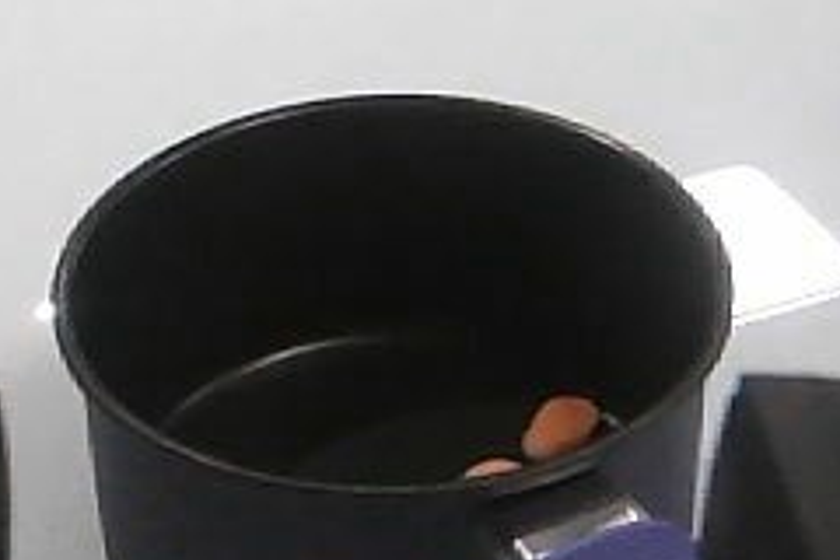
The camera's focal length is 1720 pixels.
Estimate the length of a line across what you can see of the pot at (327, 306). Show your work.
Actual size ≈ 13.6 cm
Edge pixels: (88, 411), (697, 417)
Size in pixels = √((697 − 88)² + (417 − 411)²) = 609 px
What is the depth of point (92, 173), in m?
0.637
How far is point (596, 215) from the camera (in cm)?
46.9
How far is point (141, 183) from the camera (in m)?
0.462
